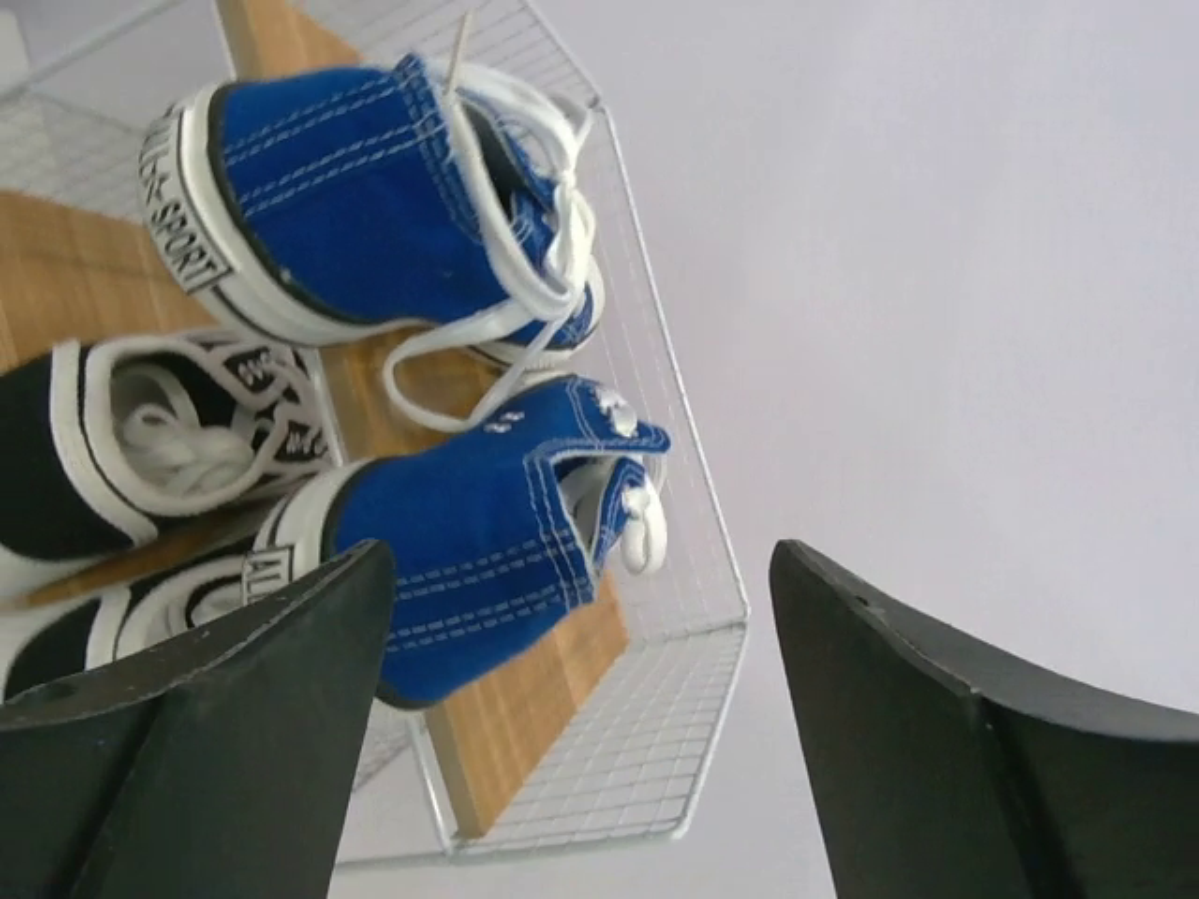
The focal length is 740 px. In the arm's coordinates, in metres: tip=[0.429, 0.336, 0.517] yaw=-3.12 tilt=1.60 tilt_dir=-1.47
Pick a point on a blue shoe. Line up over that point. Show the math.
Blue shoe: at (326, 206)
Where the gripper would land: (464, 584)
Error right in the picture ≈ -0.061 m
Error up in the picture ≈ 0.069 m
Picture right, in the arm's axes = (cos(yaw), sin(yaw)) = (cos(-3.12), sin(-3.12)) = (-1.000, -0.022)
Picture up, in the arm's axes = (-sin(yaw), cos(yaw)) = (0.022, -1.000)
Move = error right · picture right + error up · picture up = -0.061 · (-1.000, -0.022) + 0.069 · (0.022, -1.000) = (0.063, -0.068) m
Target = tip + move = (0.429, 0.336) + (0.063, -0.068) = (0.492, 0.268) m
Length of the move = √(0.063² + (-0.068)²) = 0.093 m
Already lined up (within 0.02 m)? 0.093 ≥ 0.02, so no
